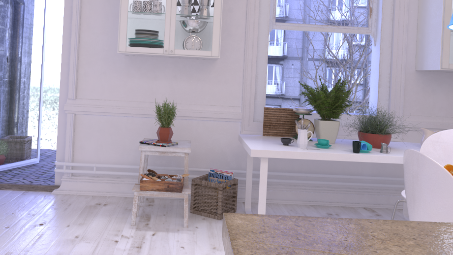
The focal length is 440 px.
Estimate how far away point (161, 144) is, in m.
3.423
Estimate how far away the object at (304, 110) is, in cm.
351.3
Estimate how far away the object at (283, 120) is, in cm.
360.4
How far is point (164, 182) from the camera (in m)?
3.136
